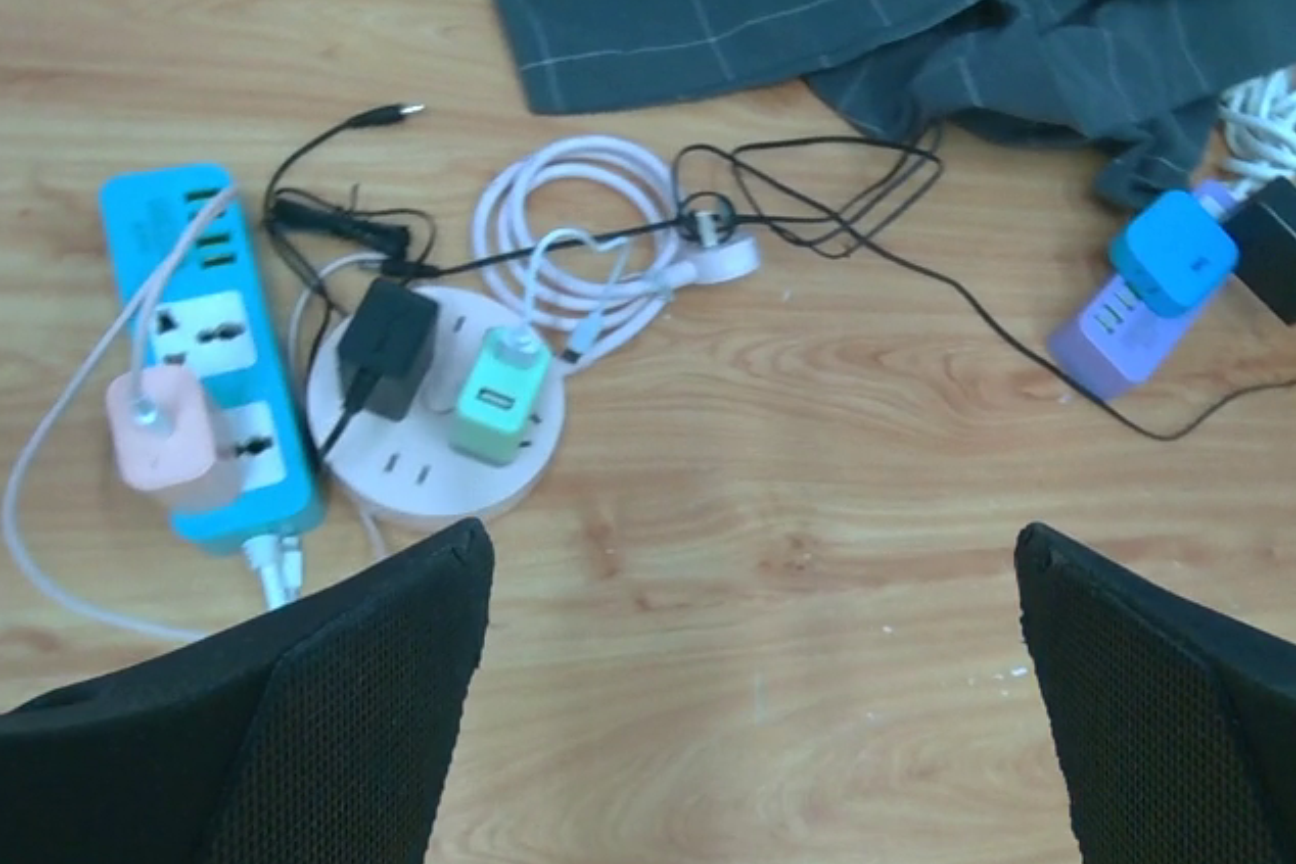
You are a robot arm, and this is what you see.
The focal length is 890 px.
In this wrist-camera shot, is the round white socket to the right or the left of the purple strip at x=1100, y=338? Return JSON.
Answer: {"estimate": "left"}
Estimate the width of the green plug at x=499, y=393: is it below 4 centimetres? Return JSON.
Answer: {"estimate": true}
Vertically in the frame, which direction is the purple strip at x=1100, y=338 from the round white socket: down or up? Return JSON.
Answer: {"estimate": "up"}
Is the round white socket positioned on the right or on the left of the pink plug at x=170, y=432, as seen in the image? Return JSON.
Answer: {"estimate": "right"}
